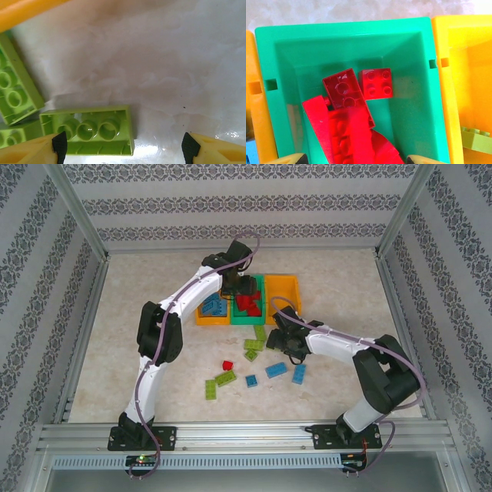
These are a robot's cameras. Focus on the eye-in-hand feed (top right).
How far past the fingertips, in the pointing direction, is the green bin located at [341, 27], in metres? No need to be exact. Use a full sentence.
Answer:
The forward distance from the fingertips along the gripper's axis to the green bin located at [341, 27] is 0.05 m.
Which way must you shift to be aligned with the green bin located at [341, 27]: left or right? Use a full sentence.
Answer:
To bring the tool in line with the green bin located at [341, 27], nudge it left.
